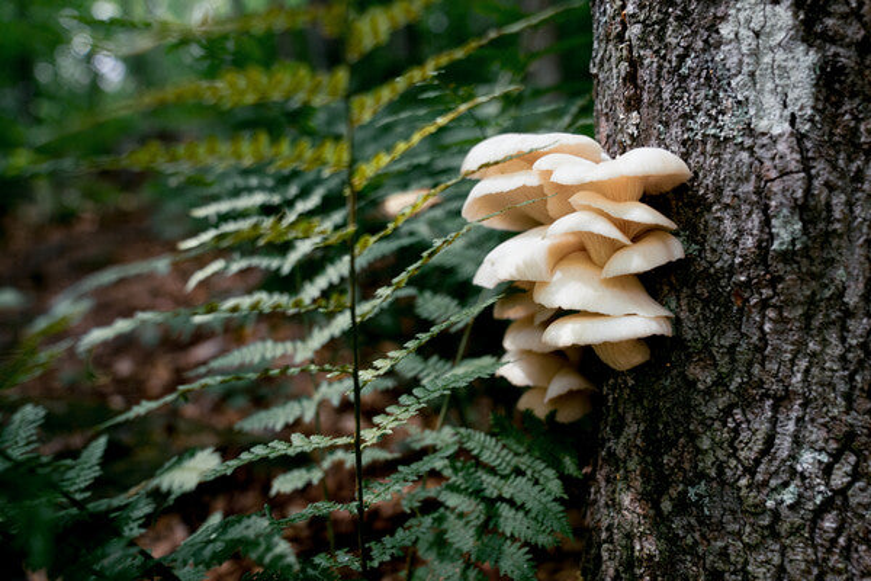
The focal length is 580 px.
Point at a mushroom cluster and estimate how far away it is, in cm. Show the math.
Position in the image: (572, 256)
Opposite edges: (569, 134), (575, 419)
Apparent span = sqrt((575 - 569)^2 + (419 - 134)^2) = 285 px
Actual span ≈ 18.6 cm
Distance = focal length * actual span / apparent span = 580 * 18.6 / 285 = 37.9 cm
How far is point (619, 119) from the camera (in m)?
0.402
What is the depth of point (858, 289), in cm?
31.5
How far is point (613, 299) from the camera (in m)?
0.354
